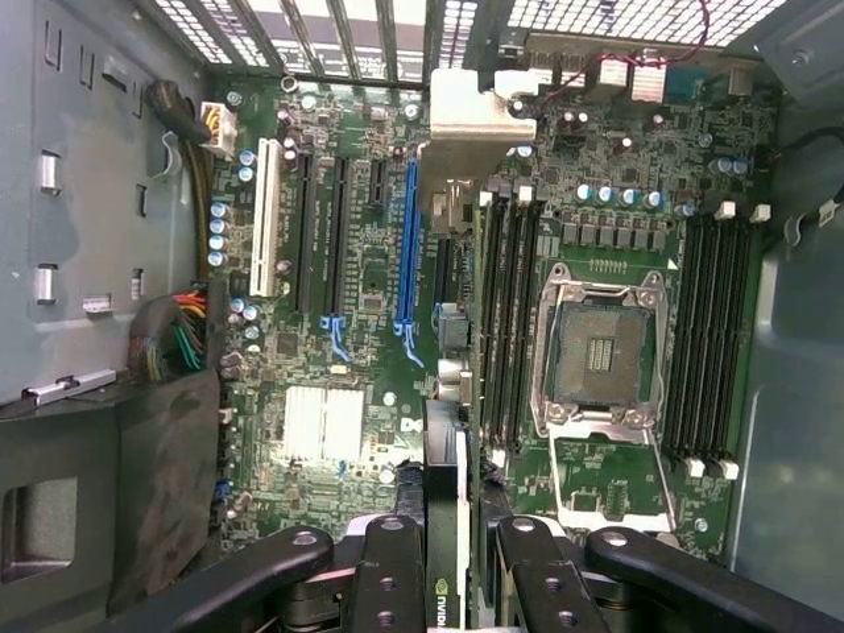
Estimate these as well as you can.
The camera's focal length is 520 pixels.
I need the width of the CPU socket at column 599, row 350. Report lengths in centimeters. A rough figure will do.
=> 8
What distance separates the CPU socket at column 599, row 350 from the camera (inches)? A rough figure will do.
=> 12
